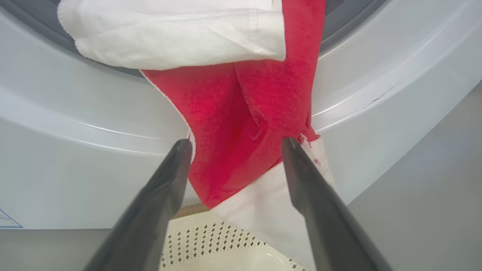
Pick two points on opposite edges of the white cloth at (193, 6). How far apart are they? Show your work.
Actual size ≈ 13.6 cm
Edge pixels: (58, 6), (281, 6)
Size in pixels = 281 - 58 = 223 px
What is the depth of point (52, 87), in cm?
18.6
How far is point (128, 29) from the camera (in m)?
0.12
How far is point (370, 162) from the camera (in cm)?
30.5
